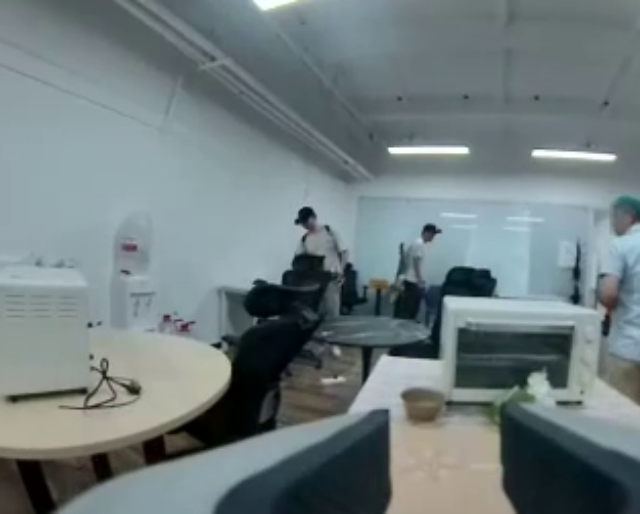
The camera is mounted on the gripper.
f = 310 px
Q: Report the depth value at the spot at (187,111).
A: 307.5 cm
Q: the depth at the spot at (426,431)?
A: 60.3 cm
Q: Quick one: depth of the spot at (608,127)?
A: 314.9 cm
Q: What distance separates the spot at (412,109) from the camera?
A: 442.8 cm
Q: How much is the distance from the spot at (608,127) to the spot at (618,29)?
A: 213.1 cm
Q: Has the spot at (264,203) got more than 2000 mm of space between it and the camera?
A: yes
